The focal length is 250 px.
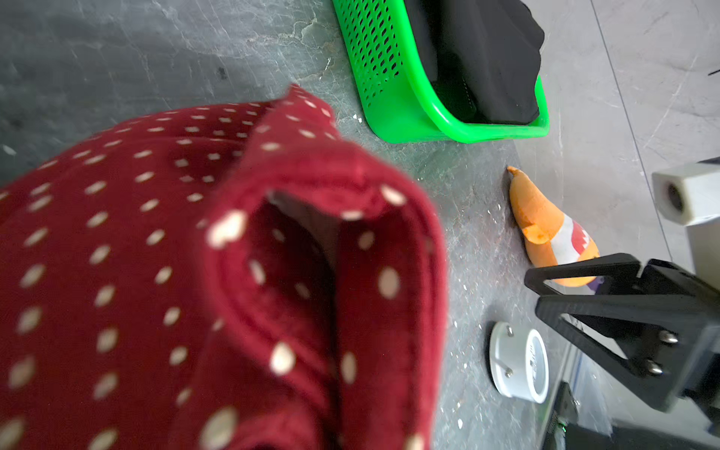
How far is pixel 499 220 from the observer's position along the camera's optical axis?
1.454 ft

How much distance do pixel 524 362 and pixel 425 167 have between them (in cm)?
25.7

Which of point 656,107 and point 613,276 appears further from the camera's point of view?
point 656,107

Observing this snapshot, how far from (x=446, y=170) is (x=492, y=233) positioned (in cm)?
13.9

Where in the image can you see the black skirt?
(487, 58)

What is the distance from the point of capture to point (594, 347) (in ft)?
0.549

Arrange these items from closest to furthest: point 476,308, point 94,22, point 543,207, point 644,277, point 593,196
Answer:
1. point 94,22
2. point 644,277
3. point 476,308
4. point 543,207
5. point 593,196

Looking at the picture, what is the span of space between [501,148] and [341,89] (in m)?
0.390

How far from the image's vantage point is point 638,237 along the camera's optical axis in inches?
20.14

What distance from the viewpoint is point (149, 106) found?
0.523 ft

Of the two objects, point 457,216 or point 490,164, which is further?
point 490,164

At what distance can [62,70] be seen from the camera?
13.8 cm

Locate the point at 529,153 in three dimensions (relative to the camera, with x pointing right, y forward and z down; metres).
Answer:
(0.403, 0.597, -0.136)

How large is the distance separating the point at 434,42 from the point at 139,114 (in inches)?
9.71

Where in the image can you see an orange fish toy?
[545, 225]

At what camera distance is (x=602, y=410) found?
0.576 meters

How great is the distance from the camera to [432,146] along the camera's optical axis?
1.166 feet

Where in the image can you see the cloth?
[156, 252]

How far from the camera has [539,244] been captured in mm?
445

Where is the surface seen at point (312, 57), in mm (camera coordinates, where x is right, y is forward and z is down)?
(-47, 249, -145)
